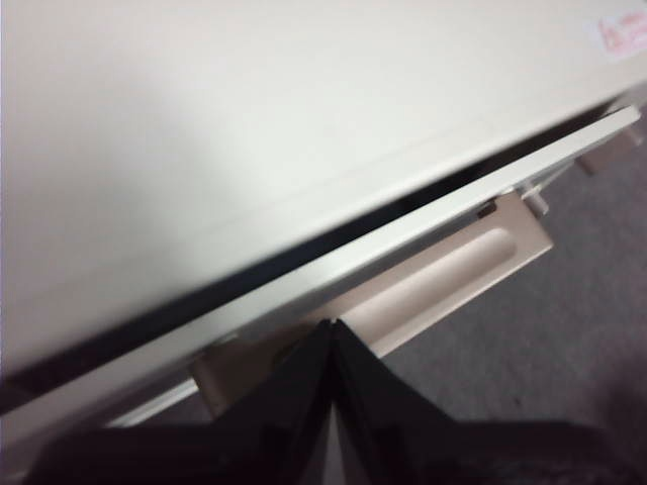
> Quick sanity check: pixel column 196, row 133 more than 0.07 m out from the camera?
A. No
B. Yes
B
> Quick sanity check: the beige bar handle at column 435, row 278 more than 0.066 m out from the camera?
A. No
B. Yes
B
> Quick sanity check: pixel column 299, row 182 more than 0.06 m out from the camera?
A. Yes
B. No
A
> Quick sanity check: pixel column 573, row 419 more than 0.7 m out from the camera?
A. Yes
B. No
B
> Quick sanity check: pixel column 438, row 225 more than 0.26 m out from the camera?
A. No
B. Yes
A
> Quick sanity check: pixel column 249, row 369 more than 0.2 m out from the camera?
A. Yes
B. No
B
